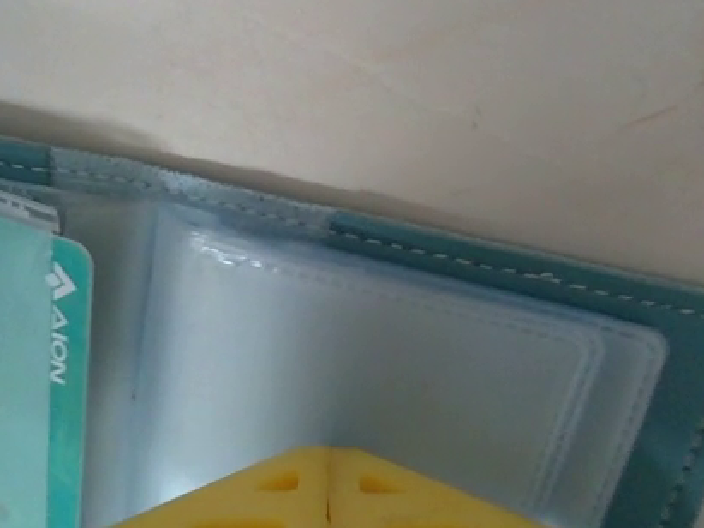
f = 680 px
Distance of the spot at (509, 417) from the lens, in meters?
The camera is 0.098 meters from the spot at (509, 417).
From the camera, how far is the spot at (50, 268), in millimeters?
About 90 millimeters from the camera.
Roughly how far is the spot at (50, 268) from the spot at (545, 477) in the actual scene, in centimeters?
approx 7.6 centimeters
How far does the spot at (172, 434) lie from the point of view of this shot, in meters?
0.105 meters or so.
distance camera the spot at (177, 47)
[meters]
It's 0.091 meters away.
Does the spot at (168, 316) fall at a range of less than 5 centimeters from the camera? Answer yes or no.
No
